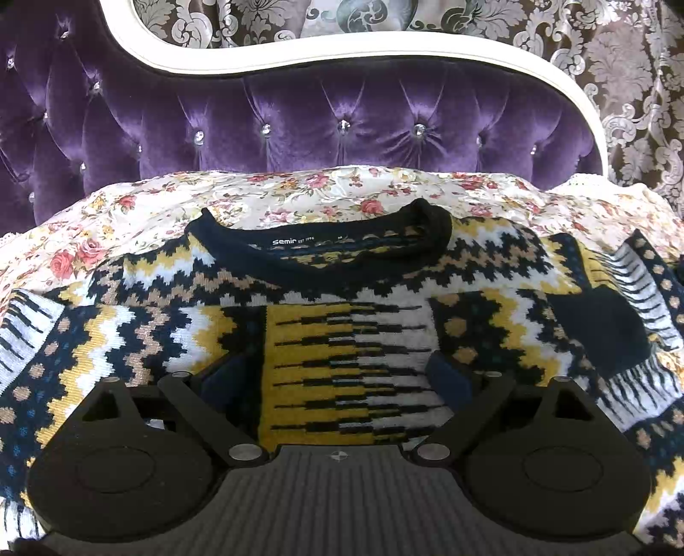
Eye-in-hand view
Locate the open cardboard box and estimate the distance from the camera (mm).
I don't see any open cardboard box in this image.
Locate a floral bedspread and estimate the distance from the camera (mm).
(299,192), 277 mm
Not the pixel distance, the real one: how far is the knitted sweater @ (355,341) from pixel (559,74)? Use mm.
~506 mm
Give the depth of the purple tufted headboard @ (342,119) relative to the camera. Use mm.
~341 mm
